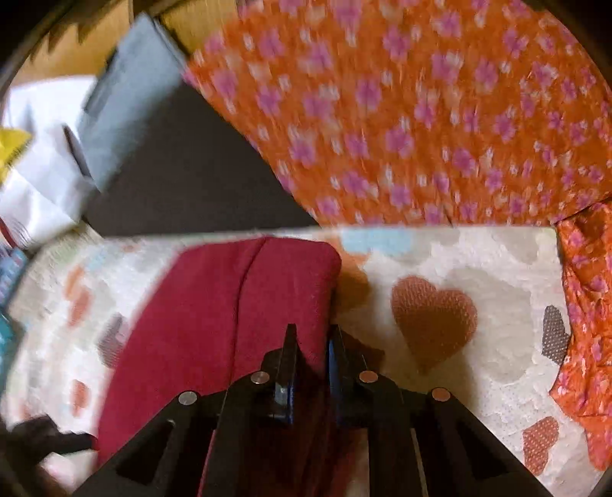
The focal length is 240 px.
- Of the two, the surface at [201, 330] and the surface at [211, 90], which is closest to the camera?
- The surface at [201, 330]
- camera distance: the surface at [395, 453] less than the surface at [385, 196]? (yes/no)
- Yes
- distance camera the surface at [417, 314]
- About 0.198 metres
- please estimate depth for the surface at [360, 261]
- About 0.256 metres
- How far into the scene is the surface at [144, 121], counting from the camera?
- About 0.270 metres
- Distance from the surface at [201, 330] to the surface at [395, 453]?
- About 0.152 metres
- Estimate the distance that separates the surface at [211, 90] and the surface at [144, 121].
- About 0.184 metres
